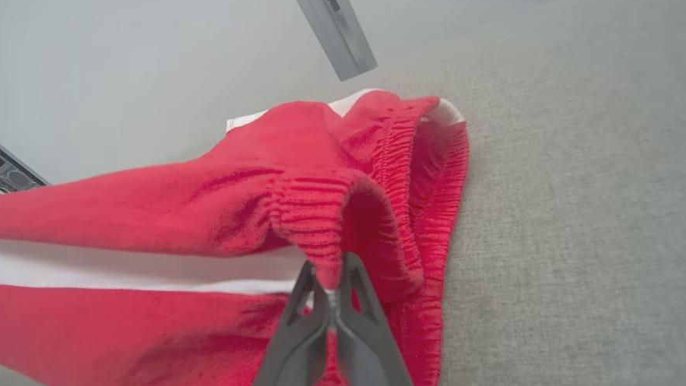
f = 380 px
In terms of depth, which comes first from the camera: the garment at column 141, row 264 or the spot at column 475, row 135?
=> the garment at column 141, row 264
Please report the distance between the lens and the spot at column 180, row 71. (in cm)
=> 74.9 cm
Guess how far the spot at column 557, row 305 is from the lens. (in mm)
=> 130 mm
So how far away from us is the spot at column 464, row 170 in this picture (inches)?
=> 7.4 in
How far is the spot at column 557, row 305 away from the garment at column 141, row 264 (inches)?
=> 6.2 in
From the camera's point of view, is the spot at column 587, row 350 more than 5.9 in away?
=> no
